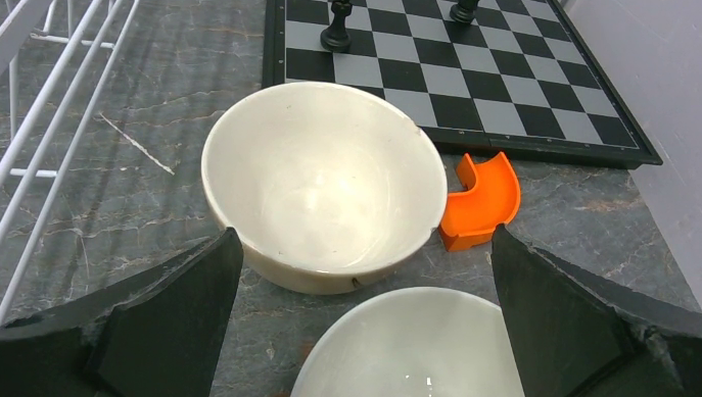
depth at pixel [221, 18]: 0.365 m.
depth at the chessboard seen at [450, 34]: 0.383 m.
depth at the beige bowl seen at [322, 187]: 0.264 m.
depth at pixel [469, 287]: 0.259 m.
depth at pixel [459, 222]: 0.270 m.
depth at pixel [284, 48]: 0.325 m.
